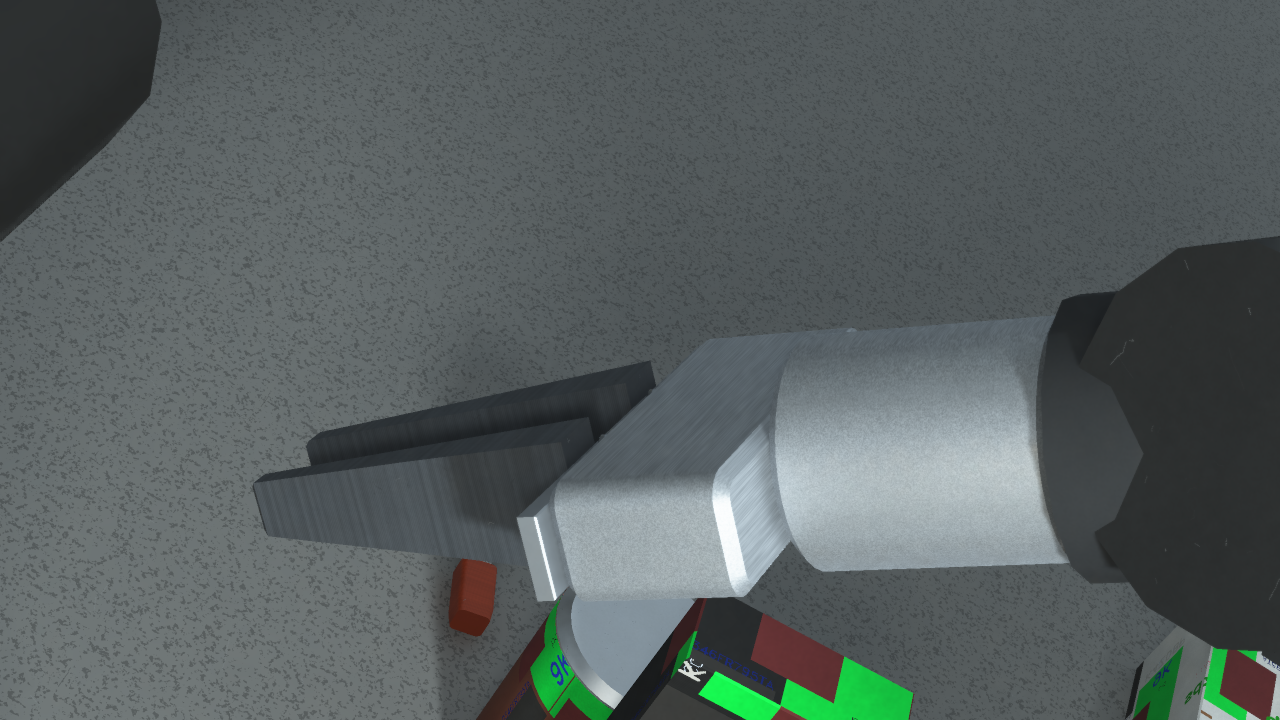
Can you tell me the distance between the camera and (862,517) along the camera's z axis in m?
0.64

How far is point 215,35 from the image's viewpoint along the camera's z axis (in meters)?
1.26

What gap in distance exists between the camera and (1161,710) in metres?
1.17

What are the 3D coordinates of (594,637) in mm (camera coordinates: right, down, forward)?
(-17, 103, 934)

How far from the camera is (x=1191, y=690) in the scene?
1147 mm

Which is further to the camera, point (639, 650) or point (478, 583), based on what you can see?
point (478, 583)

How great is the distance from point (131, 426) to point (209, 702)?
14.0 cm

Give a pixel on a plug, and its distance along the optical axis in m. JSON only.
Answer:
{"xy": [472, 596], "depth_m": 1.056}

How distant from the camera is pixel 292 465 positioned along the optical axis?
1082 mm

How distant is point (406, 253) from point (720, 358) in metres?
0.51

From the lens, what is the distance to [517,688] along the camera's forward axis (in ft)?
3.14

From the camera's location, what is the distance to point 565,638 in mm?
931

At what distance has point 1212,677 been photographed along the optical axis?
114.1 centimetres

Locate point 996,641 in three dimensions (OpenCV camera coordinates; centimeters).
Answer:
(17.2, 13.6, 121.3)

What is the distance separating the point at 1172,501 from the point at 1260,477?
0.03 meters

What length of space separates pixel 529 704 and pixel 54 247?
0.32 m

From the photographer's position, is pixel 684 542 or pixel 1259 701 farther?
pixel 1259 701

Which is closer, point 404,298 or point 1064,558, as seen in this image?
point 1064,558
